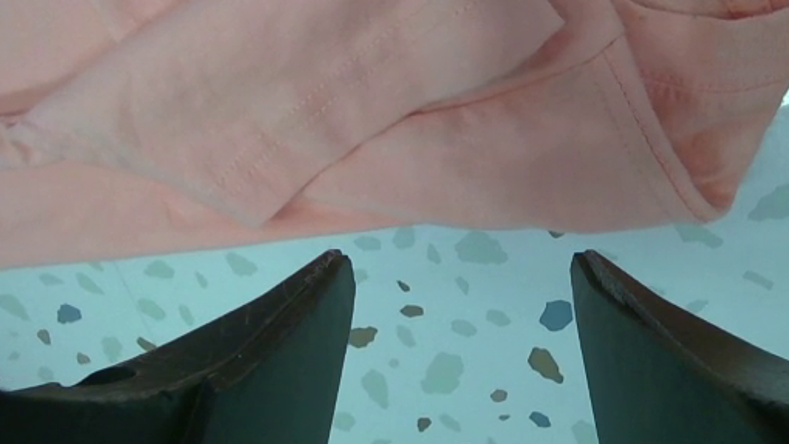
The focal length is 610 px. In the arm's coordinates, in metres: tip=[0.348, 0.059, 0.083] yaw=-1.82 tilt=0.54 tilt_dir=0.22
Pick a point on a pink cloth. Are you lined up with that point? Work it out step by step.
Pink cloth: pixel (248, 25)
Spot straight below the gripper: (505, 183)
Offset right in the image ≈ -0.076 m
Offset up in the image ≈ 0.050 m
Image right, in the arm's axes = (cos(yaw), sin(yaw)) = (cos(-1.82), sin(-1.82)) = (-0.247, -0.969)
Image up, in the arm's axes = (-sin(yaw), cos(yaw)) = (0.969, -0.247)
Move = offset right * image right + offset up * image up = -0.076 * (-0.247, -0.969) + 0.050 * (0.969, -0.247) = (0.067, 0.061) m
New position = tip + move = (0.348, 0.059) + (0.067, 0.061) = (0.415, 0.120) m
Length of the move = sqrt(0.067^2 + 0.061^2) = 0.091 m
Lined up (within 0.02 m)? 0.091 >= 0.02, so no
